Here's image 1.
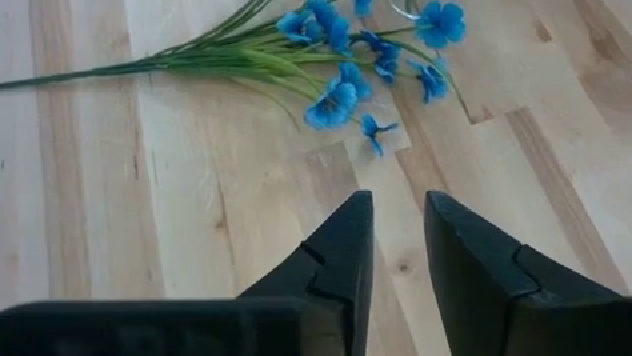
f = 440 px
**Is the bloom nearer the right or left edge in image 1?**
Right

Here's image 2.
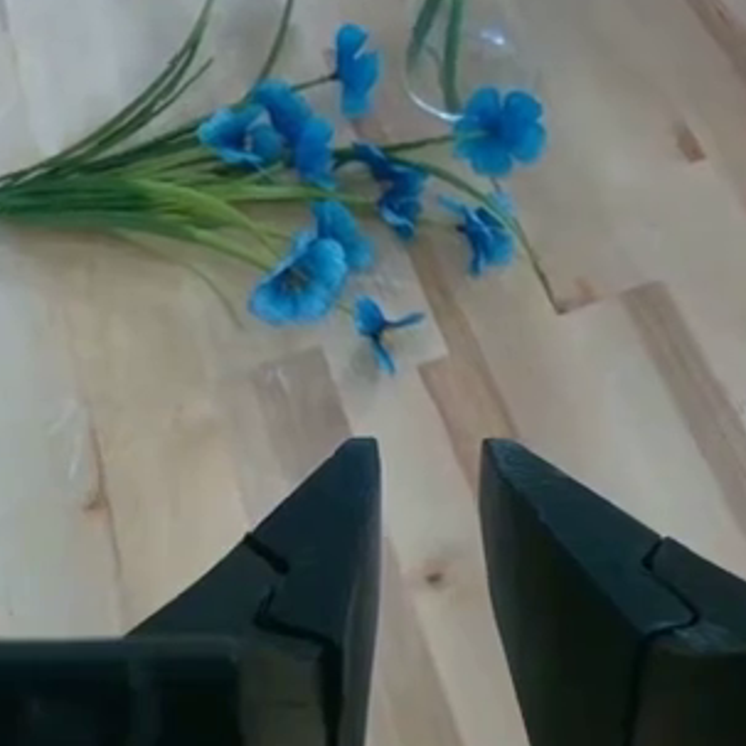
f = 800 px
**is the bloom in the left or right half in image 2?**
Right

